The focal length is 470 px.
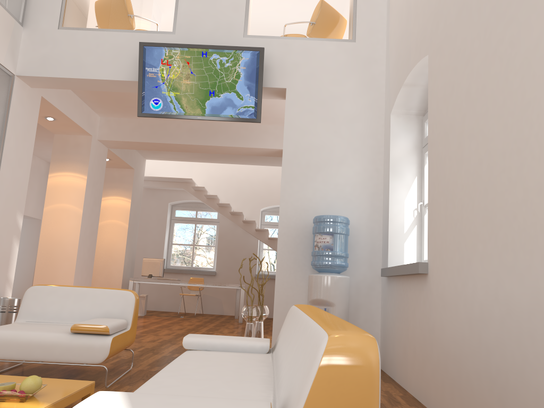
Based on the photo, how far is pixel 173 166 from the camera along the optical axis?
38.9ft

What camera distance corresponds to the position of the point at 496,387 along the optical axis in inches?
88.0

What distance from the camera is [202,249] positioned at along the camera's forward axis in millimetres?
13593

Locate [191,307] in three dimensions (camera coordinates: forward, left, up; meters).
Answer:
(11.26, 1.92, -2.48)

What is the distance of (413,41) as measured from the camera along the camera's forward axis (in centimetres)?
418

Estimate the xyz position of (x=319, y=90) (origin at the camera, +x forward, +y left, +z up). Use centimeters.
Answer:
(536, -54, 130)

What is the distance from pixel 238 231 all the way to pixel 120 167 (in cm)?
323

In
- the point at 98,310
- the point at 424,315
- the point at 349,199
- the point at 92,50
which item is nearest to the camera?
the point at 424,315

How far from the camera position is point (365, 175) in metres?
5.18

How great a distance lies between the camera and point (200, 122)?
25.9ft

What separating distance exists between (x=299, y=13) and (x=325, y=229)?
2.67 m

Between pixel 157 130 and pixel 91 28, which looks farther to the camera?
pixel 157 130

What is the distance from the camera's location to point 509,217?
7.24ft

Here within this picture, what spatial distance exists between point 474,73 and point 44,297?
11.8 ft

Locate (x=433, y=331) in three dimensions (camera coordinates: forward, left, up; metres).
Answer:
(3.20, -1.10, -0.87)

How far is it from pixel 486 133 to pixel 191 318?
26.7ft

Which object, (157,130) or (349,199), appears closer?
(349,199)

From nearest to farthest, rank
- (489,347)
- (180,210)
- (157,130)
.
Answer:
(489,347), (157,130), (180,210)

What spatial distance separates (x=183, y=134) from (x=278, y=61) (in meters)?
2.93

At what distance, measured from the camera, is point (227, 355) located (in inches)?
105

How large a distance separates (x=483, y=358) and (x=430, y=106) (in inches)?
75.8

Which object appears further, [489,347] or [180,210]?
[180,210]

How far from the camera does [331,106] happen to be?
5.33 m
